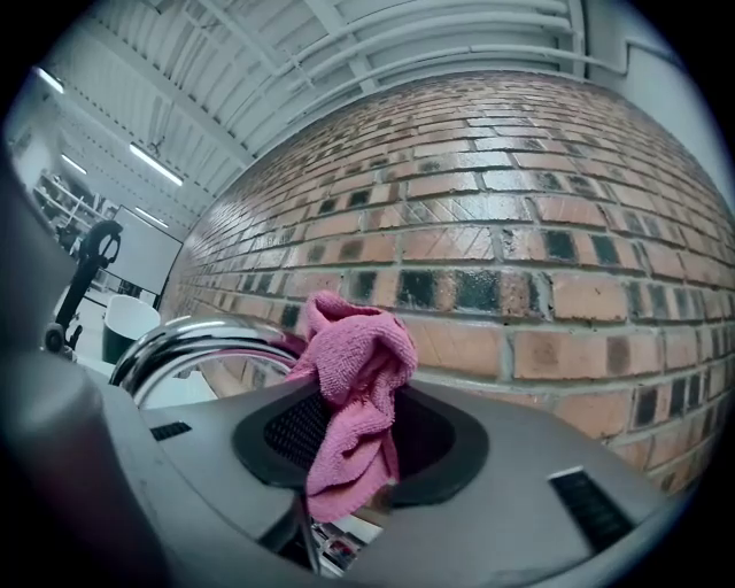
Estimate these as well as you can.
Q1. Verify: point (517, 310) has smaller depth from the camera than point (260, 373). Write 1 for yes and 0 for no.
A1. 1

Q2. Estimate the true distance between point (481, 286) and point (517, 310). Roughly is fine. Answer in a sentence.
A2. I get 2 inches.

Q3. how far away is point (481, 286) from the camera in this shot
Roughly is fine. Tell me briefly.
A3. About 6 inches.

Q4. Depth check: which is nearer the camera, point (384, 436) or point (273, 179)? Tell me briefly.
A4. Looks like point (384, 436).

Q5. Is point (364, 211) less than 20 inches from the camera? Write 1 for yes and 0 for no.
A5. 1

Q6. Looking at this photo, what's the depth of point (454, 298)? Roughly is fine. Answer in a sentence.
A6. That's 7 inches.

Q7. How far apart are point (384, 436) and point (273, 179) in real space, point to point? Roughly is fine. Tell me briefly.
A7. About 36 inches.

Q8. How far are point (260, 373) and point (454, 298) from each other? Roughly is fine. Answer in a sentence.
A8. I'd say 13 inches.

